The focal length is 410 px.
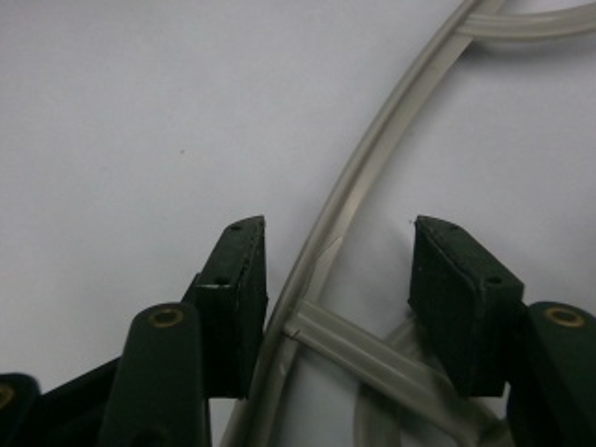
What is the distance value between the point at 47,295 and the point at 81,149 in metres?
0.051

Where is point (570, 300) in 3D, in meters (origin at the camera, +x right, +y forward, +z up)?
(0.074, 0.107, -0.021)

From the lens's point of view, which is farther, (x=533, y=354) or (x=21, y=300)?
(x=21, y=300)

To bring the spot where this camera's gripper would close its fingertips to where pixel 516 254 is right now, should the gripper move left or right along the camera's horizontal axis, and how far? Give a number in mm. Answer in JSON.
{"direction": "right", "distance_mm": 50}

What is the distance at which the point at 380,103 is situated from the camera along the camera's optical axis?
132mm

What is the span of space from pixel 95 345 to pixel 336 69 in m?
0.117

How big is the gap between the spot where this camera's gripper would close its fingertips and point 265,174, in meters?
0.036

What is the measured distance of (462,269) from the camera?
0.071 m

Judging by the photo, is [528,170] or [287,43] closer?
[528,170]

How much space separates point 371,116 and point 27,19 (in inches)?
5.74

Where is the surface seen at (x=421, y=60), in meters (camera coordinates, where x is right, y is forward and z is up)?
(0.039, 0.126, 0.051)

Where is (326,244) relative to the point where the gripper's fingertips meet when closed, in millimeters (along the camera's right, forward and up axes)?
(-3, 1, 0)

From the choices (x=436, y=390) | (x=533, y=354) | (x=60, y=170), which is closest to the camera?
(x=533, y=354)

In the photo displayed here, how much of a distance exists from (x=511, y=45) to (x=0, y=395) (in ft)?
0.517

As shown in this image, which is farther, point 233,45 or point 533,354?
point 233,45

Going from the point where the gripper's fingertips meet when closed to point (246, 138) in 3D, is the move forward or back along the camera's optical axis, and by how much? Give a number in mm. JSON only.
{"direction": "forward", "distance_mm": 23}

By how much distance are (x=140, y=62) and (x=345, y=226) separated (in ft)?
0.329

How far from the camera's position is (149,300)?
0.406 ft

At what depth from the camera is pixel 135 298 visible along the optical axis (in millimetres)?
125

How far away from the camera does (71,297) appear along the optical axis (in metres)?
0.128

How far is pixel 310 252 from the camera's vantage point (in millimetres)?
111

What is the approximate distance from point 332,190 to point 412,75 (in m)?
0.045

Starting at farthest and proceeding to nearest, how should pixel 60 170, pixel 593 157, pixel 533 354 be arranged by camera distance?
1. pixel 60 170
2. pixel 593 157
3. pixel 533 354

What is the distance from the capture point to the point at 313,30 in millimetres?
144

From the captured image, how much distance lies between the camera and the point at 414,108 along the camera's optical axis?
0.125 meters

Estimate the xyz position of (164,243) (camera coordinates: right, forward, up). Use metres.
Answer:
(-0.042, 0.128, -0.006)

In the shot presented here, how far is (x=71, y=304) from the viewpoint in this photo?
12.7 centimetres
